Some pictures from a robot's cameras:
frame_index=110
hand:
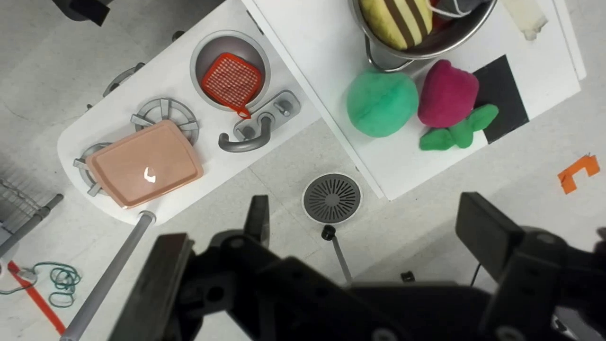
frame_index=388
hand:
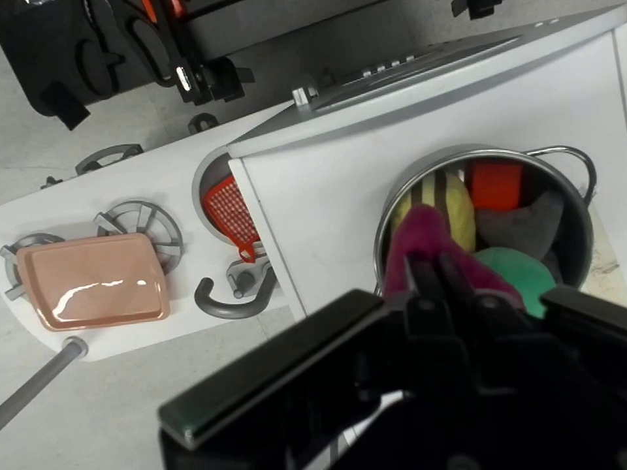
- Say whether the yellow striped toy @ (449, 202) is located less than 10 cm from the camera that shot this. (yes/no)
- no
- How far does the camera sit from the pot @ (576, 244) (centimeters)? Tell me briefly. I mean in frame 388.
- The depth of the pot @ (576, 244) is 26.0 cm.
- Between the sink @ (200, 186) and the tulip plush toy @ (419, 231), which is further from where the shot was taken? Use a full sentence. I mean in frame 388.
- Between the tulip plush toy @ (419, 231) and the sink @ (200, 186), the object deeper in the scene is the sink.
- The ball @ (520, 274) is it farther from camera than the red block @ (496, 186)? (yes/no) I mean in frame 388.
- no
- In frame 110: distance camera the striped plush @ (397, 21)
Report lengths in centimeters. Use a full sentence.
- Looking through the camera, the striped plush @ (397, 21) is about 29.1 cm away.
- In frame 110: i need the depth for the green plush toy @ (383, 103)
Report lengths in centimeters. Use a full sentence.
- The green plush toy @ (383, 103) has a depth from the camera of 31.5 cm.
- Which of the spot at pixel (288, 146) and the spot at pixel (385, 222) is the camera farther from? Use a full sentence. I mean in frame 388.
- From the camera's viewpoint, the farther of the spot at pixel (288, 146) and the spot at pixel (385, 222) is the spot at pixel (288, 146).
